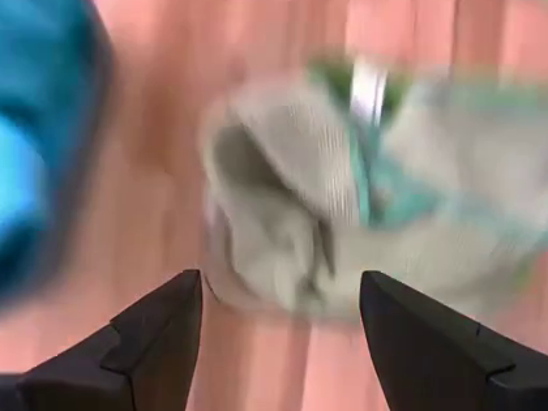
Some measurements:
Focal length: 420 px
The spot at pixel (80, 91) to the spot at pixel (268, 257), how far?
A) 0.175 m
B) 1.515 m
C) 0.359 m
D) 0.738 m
A)
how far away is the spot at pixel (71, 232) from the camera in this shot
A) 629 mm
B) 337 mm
B)
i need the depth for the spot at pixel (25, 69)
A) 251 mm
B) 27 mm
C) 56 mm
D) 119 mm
A)
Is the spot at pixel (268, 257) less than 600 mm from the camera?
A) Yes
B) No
A)
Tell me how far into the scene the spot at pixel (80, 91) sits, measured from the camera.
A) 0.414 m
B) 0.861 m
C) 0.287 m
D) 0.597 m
C)
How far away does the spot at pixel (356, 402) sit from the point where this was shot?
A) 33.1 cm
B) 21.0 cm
A)
